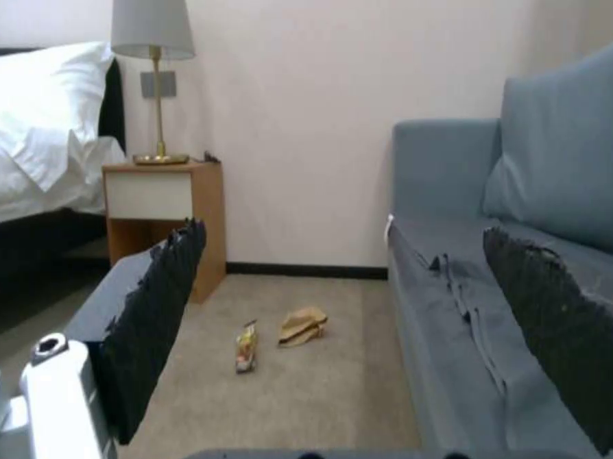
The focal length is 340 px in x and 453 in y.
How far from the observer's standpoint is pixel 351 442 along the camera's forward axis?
31.38 inches

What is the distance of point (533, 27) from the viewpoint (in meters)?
1.420

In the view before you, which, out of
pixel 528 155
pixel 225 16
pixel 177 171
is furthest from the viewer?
pixel 225 16

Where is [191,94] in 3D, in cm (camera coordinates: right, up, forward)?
(-57.3, 50.5, 169.1)

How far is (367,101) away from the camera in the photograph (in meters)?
1.571

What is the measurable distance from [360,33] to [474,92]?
1.831ft

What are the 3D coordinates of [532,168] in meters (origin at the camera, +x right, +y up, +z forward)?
(0.755, 0.152, 1.091)

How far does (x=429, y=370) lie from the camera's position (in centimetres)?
50.4

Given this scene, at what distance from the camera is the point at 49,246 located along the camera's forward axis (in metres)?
1.273

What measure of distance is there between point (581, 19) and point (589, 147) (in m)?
0.789

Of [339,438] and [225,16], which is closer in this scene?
[339,438]

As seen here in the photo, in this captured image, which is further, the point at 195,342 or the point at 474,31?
the point at 474,31

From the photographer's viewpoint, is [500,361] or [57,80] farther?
[57,80]

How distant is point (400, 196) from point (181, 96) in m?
1.141

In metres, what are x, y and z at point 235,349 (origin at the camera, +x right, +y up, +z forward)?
(-0.242, -0.311, 1.151)

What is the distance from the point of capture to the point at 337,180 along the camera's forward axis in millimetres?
1643

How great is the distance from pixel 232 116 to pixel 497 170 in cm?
120.5

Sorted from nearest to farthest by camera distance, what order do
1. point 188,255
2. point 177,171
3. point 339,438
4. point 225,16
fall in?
point 188,255 → point 339,438 → point 177,171 → point 225,16

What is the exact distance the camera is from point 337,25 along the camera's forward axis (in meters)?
1.543

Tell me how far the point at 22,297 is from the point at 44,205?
577mm

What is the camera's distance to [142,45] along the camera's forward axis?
4.399 ft

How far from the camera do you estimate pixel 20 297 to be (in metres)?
1.514

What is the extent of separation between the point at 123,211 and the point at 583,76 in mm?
1672
